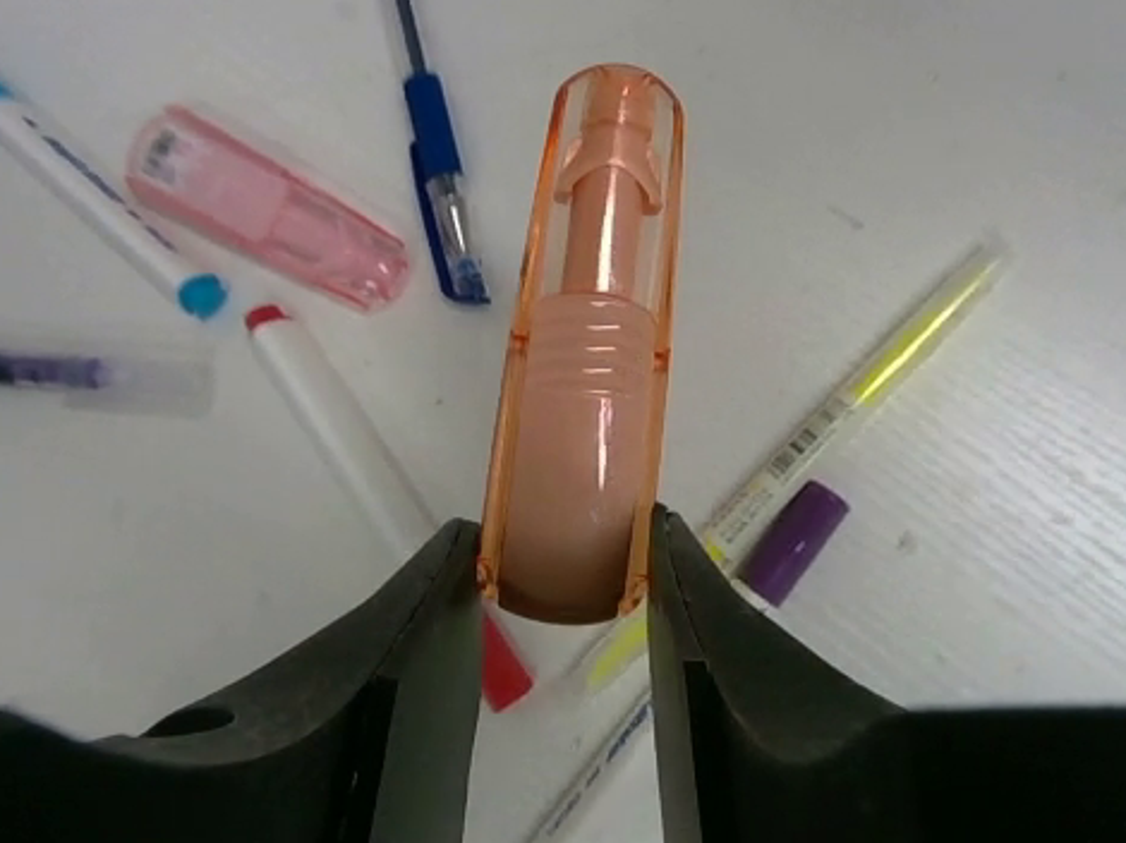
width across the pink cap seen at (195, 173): 2.5 centimeters
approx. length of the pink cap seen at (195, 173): 8.4 centimeters
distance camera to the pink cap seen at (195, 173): 25.1 centimeters
